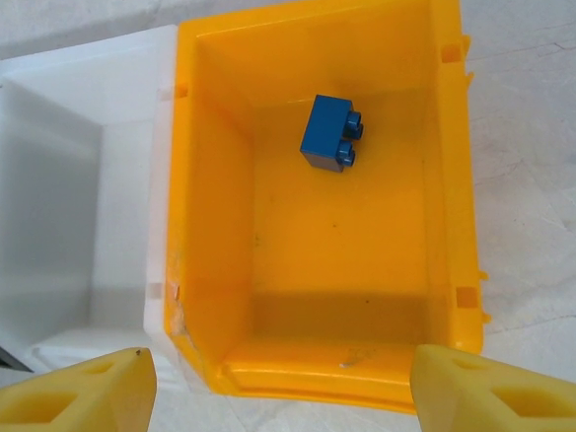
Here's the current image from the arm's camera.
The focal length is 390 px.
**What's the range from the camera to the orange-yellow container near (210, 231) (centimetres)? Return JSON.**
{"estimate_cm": 18.4}

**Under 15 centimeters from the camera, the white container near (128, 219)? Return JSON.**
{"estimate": false}

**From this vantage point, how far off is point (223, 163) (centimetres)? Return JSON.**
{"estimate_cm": 19.7}

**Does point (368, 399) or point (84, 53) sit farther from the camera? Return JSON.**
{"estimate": "point (84, 53)"}

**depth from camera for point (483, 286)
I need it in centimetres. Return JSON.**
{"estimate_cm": 20.1}

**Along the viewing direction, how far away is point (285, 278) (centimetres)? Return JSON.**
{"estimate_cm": 22.6}

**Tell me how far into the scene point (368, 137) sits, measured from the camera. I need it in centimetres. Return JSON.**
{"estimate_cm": 22.5}

